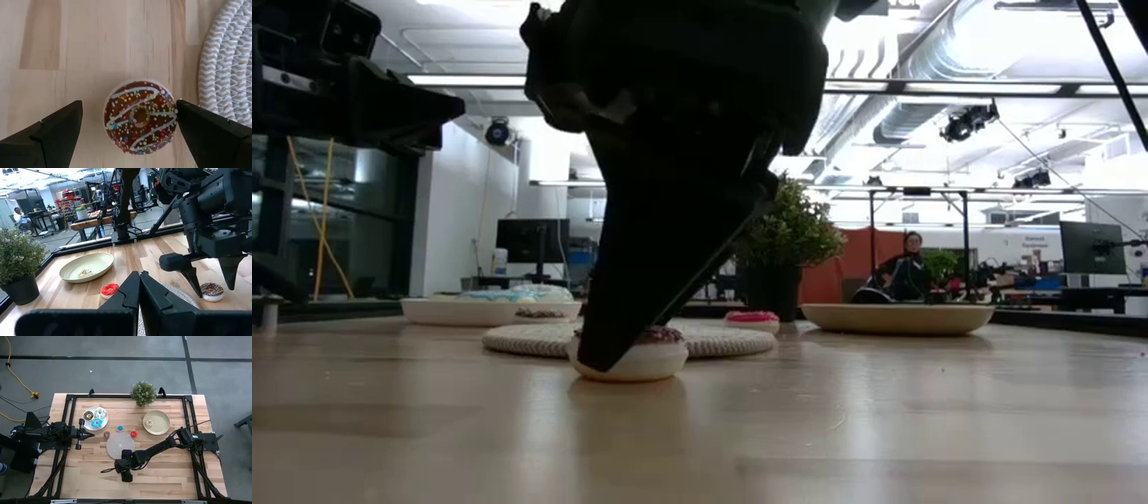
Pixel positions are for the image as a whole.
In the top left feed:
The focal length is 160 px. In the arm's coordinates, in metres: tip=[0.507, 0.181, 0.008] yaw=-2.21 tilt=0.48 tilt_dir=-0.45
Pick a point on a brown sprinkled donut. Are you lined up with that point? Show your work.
Brown sprinkled donut: pixel (139, 115)
Spot straight below the gripper: (132, 106)
Offset right in the image ~ 0.004 m
Offset up in the image ~ -0.006 m
Image right, in the arm's axes = (cos(yaw), sin(yaw)) = (cos(-2.21), sin(-2.21)) = (-0.597, -0.803)
Image up, in the arm's axes = (-sin(yaw), cos(yaw)) = (0.803, -0.597)
Move = offset right * image right + offset up * image up = 0.004 * (-0.597, -0.803) + (-0.006) * (0.803, -0.597) = (-0.007, 0.000) m
Goal = tip + move = (0.507, 0.181) + (-0.007, 0.000) = (0.500, 0.181) m
Distance to move = sqrt((-0.007)**2 + 0.000**2) = 0.007 m
Lined up (within 0.02 m)? 0.007 < 0.02, so yes
